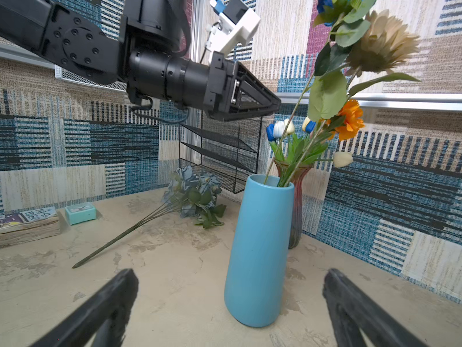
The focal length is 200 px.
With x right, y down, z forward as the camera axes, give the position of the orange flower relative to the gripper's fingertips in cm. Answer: 18.4, -13.6, 19.9
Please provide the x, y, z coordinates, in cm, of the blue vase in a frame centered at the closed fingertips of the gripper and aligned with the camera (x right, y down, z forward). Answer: 4.7, 3.0, 18.2
